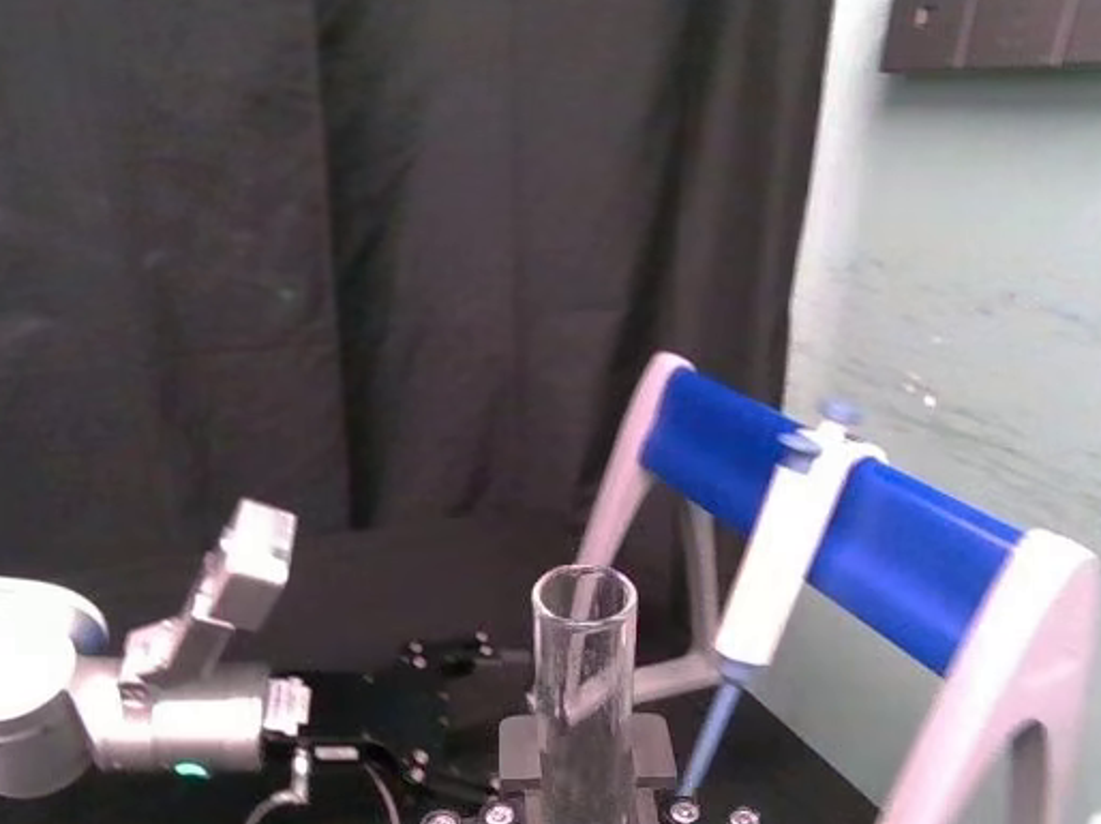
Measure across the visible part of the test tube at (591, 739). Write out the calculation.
Actual span ~ 1.5 cm
Edge pixels: (540, 739), (628, 739)
Span in the image = 628 - 540 = 88 px
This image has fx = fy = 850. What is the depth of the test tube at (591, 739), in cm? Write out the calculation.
Depth = focal length * actual span / span in the image = 850 * 1.5 / 88 = 14.5 cm
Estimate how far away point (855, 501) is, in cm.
41.0
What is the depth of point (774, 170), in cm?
84.5
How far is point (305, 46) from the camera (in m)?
0.682
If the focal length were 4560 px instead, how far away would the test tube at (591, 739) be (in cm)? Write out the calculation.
Depth = focal length * actual span / span in the image = 4560 * 1.5 / 88 = 77.7 cm
